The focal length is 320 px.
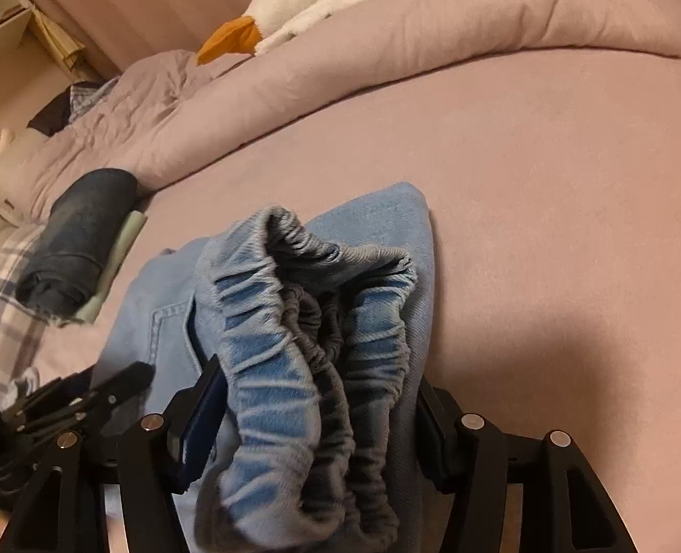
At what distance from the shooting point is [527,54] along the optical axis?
20.0cm

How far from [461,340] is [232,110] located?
33.4 cm

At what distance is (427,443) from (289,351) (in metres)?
0.048

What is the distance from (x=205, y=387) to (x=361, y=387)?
0.046 m

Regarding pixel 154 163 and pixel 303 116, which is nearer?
pixel 303 116

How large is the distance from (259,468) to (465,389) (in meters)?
0.078

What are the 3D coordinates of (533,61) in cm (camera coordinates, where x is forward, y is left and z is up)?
(19.2, -17.1, 18.5)

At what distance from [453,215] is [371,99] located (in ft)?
0.579

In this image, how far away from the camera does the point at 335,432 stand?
3.08 inches

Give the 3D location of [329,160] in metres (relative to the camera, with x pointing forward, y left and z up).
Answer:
(0.236, 0.008, 0.090)

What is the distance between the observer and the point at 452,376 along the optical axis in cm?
11.2

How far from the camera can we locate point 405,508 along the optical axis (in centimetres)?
7.6

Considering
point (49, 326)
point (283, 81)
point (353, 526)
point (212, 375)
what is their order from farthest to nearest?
point (49, 326)
point (283, 81)
point (212, 375)
point (353, 526)

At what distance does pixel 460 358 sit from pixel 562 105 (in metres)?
0.185

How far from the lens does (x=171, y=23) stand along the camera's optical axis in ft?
2.583

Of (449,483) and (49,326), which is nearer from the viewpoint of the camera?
(449,483)

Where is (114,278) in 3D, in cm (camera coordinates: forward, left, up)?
(34.2, 29.6, -0.1)

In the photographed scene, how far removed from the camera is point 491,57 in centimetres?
21.9

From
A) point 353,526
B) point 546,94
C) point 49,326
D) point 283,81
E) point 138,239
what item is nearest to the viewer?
point 353,526

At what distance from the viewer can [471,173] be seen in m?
0.162

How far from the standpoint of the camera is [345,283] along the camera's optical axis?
0.114 meters

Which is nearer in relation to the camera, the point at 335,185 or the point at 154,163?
the point at 335,185

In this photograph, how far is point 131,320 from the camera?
0.195 metres
